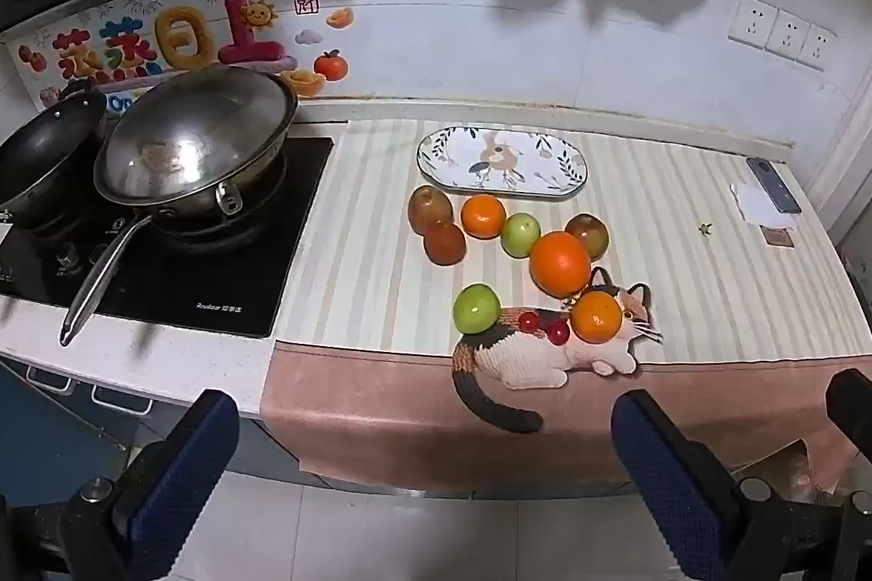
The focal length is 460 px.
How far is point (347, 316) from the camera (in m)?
0.569
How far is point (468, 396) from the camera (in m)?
0.501
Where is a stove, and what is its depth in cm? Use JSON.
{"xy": [166, 283], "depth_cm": 59.4}
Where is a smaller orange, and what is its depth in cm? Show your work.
Position in the image: (483, 216)
Opposite edges: (461, 208), (503, 223)
Size in the image = √((503 - 461)² + (223 - 208)²) = 45 px
True size ≈ 6.2 cm
Depth = focal length × true size / size in the image = 460 × 6.2 / 45 = 63.4 cm
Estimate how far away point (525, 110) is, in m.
0.791
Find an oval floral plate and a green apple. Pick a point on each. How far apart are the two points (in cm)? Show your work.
Oval floral plate: at (458, 156), depth ≈ 74.8 cm
Green apple: at (520, 230), depth ≈ 58.7 cm
Offset across the image ≈ 15.0 cm
Depth offset = 74.8 - 58.7 = 16.1 cm
Straight-line distance = √(offset across the image² + depth offset²) = √(15.0² + 16.1²) = 22.0 cm
